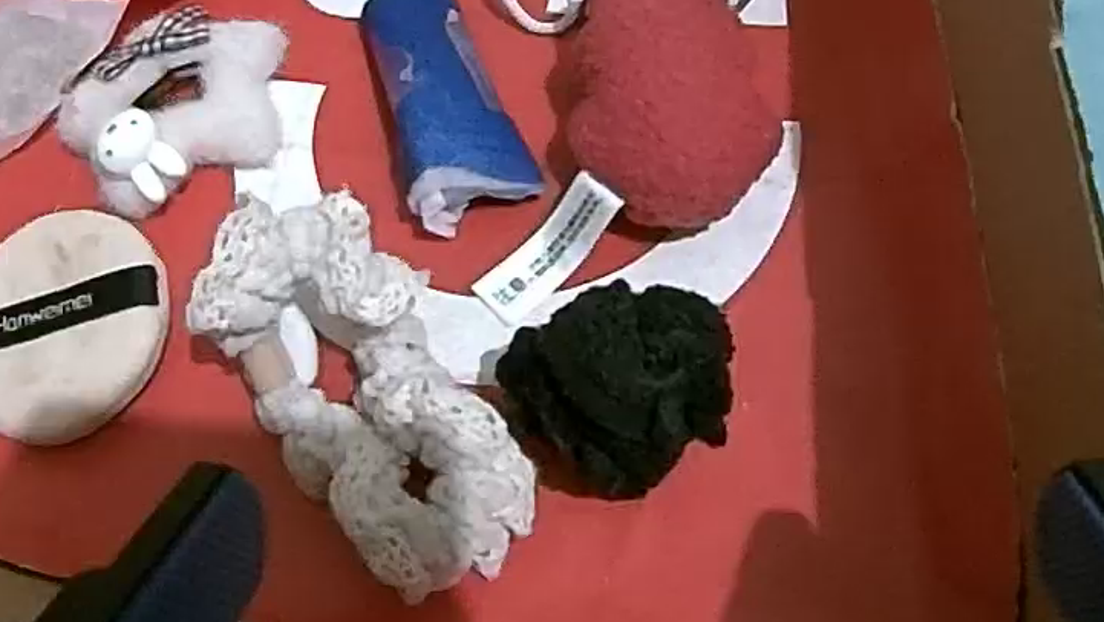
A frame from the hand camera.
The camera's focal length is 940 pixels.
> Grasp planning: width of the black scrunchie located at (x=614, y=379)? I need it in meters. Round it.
Around 0.04 meters, I'd say.
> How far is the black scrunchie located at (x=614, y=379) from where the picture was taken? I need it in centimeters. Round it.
15 centimeters, roughly.
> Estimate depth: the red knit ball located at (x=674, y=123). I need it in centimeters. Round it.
Estimated at 19 centimeters.
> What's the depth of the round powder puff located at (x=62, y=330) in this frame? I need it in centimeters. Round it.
Looks like 17 centimeters.
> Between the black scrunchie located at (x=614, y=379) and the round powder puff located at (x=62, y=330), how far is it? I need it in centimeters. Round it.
Roughly 12 centimeters in a straight line.
